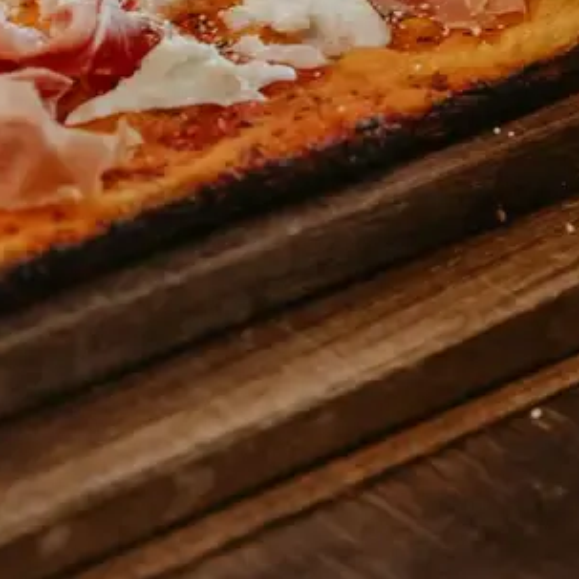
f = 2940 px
<question>How far does the camera sit from the melted cheese at pixel (x=184, y=81)? In centimetres, please. Tell me briefly.</question>
<answer>74.5 centimetres, roughly.</answer>
<question>Sanity check: how long is the melted cheese at pixel (x=184, y=81) really? In centimetres, please. Tell me briefly.</question>
<answer>around 5.8 centimetres</answer>
